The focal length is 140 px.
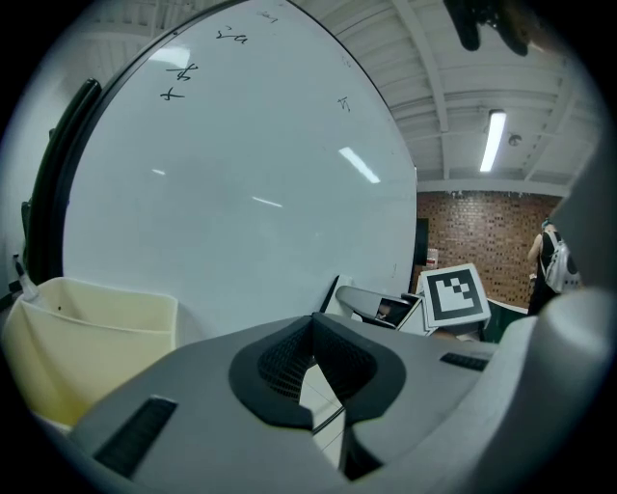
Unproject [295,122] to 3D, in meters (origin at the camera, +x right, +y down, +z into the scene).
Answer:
(-0.019, -0.172, 0.165)

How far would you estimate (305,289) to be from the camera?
0.208m

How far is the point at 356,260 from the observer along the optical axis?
11.71 inches

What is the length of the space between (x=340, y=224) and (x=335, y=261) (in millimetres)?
66

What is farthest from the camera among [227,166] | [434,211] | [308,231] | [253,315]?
[434,211]

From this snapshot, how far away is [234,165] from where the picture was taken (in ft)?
0.413

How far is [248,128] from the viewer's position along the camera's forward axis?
0.127 m

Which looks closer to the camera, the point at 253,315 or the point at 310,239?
the point at 253,315

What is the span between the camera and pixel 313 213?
20.4 centimetres

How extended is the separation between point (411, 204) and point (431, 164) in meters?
2.367

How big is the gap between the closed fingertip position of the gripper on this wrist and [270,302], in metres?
0.084

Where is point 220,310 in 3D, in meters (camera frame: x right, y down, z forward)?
(-0.092, 0.067, 0.130)

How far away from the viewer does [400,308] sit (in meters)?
0.147

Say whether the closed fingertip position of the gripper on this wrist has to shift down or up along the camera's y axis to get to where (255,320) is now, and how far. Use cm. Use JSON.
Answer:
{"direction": "down", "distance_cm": 3.7}

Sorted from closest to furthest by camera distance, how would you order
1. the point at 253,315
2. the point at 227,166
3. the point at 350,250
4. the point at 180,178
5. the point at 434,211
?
the point at 180,178, the point at 227,166, the point at 253,315, the point at 350,250, the point at 434,211

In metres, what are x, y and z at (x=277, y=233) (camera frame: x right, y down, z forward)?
(-0.038, -0.016, 0.168)

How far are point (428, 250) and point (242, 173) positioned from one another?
2707 mm

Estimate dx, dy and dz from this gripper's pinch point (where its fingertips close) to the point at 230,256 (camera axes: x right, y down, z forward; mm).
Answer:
(-86, -43, 25)

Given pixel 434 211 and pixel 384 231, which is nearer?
pixel 384 231

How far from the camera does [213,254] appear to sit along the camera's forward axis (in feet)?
0.405

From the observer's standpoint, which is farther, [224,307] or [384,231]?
[384,231]

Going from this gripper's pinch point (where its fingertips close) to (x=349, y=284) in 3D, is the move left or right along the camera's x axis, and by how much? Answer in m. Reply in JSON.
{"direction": "right", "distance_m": 0.059}

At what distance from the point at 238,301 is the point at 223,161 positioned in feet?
0.476

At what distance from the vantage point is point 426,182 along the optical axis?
222.6cm

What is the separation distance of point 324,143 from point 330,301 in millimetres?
253

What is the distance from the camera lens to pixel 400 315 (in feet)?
0.472

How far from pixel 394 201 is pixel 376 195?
0.169 metres
